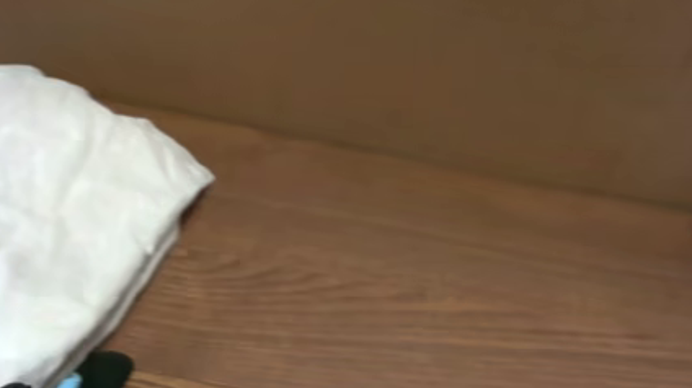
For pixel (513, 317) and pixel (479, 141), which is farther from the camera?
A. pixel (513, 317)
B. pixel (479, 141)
B

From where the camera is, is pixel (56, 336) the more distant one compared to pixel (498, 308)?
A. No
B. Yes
A

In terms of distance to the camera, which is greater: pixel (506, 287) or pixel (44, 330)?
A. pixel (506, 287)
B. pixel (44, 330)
A

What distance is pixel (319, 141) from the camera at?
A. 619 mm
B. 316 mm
A

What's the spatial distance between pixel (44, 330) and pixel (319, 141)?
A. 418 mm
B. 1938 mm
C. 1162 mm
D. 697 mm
A

